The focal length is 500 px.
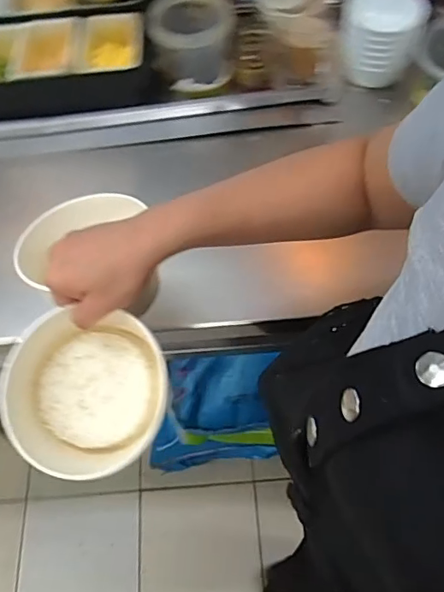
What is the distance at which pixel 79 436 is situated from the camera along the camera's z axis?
1.443 feet

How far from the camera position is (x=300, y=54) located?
0.739 m

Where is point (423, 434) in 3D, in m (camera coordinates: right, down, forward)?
(0.083, 0.056, 0.209)

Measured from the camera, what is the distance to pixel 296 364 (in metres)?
0.470

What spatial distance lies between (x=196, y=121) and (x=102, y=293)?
0.460m

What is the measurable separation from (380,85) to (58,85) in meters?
0.494

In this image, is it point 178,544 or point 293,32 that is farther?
point 178,544

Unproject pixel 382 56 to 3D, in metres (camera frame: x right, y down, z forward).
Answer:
(0.234, -0.351, 0.705)

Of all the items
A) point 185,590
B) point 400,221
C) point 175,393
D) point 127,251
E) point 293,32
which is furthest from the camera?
point 185,590

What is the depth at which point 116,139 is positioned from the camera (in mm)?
754

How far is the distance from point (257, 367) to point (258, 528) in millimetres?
512

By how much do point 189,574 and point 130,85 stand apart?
1.102 meters

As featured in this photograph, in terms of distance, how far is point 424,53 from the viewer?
0.689 metres

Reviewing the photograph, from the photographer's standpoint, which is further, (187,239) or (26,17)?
(26,17)

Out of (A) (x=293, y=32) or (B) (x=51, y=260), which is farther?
(A) (x=293, y=32)

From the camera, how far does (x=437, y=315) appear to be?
0.716 ft

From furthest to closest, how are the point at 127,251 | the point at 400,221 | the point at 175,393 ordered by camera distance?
the point at 175,393, the point at 400,221, the point at 127,251

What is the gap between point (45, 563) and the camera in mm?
1234

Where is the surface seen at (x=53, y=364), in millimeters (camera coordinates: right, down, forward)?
(-152, 60, 451)

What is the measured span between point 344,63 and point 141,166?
1.140 feet

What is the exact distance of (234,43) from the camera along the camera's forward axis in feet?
2.468

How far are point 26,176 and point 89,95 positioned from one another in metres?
0.167

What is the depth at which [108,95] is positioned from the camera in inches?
28.96
